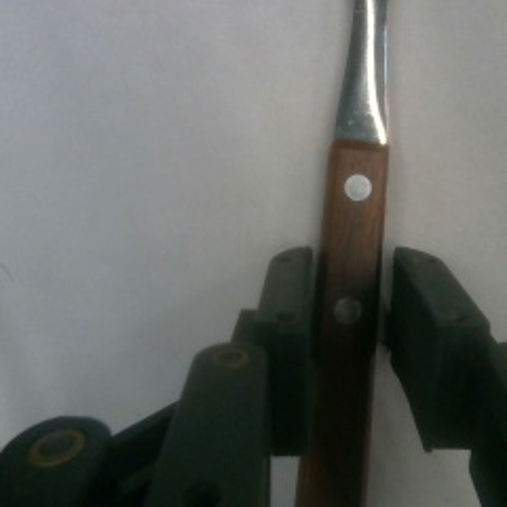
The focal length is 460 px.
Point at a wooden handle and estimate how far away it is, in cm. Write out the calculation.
Location: (336, 459)
Edge pixels: (321, 323), (376, 327)
Apparent span = √((376 − 321)² + (327 − 323)²) = 55 px
Real span ≈ 1.1 cm
Depth = focal length × real span ÷ apparent span = 460 × 1.1 ÷ 55 = 9.2 cm
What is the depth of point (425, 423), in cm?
7.4
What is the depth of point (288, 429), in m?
0.070
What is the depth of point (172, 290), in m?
0.111
